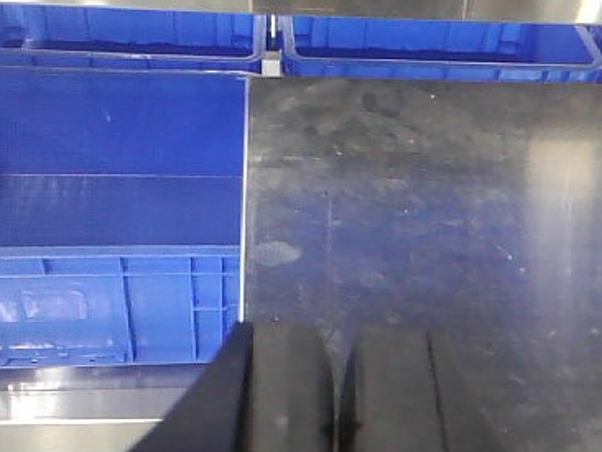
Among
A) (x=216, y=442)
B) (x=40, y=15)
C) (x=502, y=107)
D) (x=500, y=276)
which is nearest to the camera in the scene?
(x=216, y=442)

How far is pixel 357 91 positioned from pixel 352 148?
0.062 m

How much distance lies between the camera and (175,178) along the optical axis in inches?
42.49

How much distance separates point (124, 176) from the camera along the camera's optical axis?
42.48 inches

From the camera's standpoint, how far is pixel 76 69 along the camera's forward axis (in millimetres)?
975

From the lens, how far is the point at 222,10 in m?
0.498

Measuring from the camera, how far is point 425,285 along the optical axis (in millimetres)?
398

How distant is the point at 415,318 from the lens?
38.1 centimetres

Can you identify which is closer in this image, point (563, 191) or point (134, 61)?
point (563, 191)

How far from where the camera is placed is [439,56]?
1.259 meters

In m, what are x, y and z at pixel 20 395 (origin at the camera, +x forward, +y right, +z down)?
(0.822, -0.278, 0.168)

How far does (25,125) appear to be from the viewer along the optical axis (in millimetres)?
1026

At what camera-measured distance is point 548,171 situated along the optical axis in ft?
1.545

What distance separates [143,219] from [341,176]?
23.57 inches

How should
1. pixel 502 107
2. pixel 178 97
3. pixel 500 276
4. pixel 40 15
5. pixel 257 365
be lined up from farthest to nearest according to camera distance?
pixel 40 15
pixel 178 97
pixel 502 107
pixel 500 276
pixel 257 365

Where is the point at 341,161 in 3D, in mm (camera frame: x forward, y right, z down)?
(470, 24, -38)

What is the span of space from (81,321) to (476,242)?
494mm

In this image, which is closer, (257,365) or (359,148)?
(257,365)

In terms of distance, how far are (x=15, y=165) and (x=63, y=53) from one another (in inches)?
6.72

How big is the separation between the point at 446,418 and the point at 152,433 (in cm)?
3.4

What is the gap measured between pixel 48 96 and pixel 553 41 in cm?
71.1

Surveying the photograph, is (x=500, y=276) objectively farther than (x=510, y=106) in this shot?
No

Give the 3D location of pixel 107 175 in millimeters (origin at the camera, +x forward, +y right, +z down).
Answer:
(1079, -256, -68)
